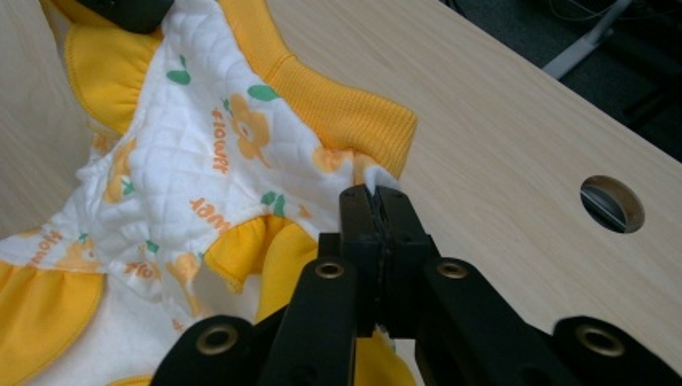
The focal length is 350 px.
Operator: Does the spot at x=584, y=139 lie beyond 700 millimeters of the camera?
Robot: No.
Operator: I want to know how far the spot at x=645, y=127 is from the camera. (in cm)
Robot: 117 centimeters.
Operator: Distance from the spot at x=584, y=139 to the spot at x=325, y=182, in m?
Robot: 0.30 meters.
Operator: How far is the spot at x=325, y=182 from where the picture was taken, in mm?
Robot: 98 millimeters.
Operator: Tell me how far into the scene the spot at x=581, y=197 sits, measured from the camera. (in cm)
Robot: 27 centimeters.
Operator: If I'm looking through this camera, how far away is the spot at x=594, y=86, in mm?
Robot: 1257 millimeters.
